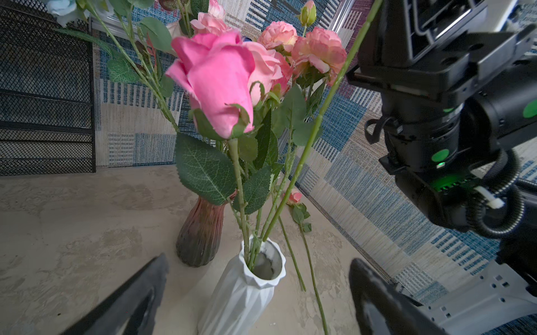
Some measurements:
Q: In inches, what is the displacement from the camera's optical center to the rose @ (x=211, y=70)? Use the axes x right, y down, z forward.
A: (-0.9, -1.7, 3.7)
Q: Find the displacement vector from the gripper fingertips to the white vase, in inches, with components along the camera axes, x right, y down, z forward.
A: (-0.7, 4.5, 6.1)
